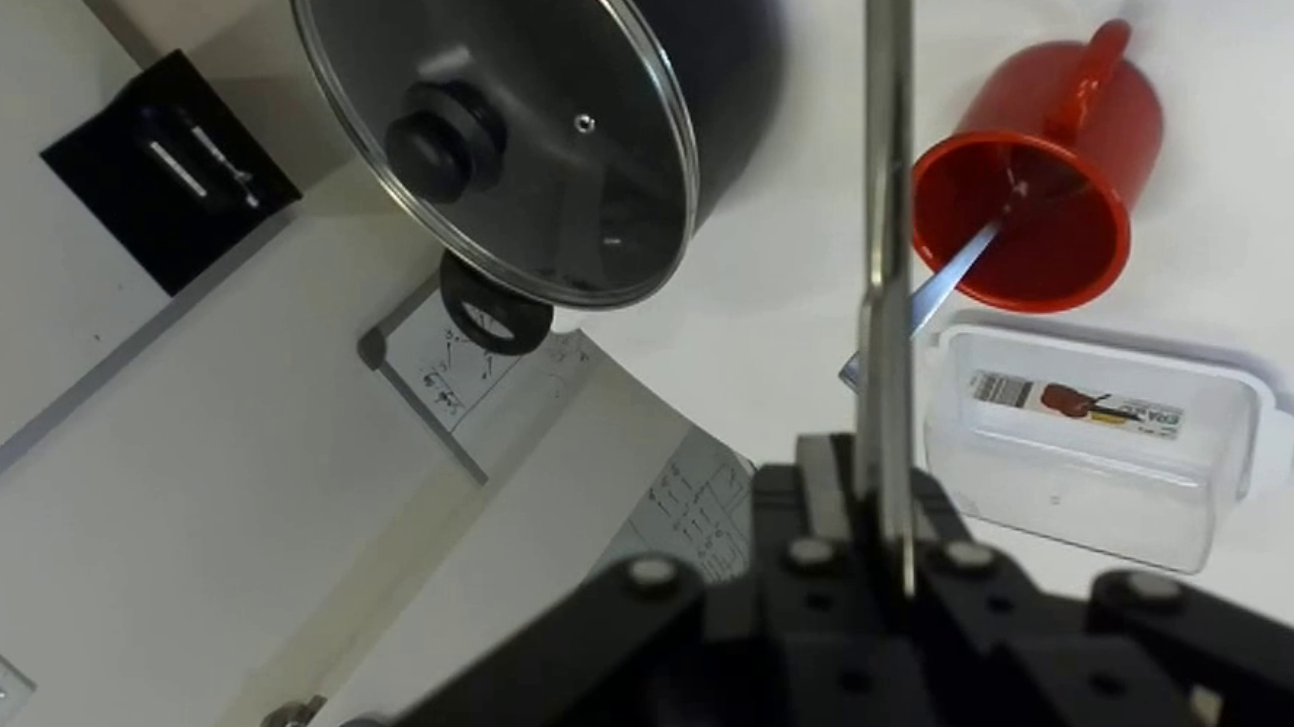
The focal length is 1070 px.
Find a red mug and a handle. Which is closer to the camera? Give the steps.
Red mug: at (1058, 245), depth ~ 45.7 cm
Handle: at (1103, 53), depth ~ 39.6 cm
Depths: 39.6 < 45.7
Closer: handle
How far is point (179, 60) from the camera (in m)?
1.20
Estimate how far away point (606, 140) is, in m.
0.47
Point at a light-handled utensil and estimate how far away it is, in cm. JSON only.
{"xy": [947, 271], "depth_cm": 46.4}
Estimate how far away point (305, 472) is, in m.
1.33
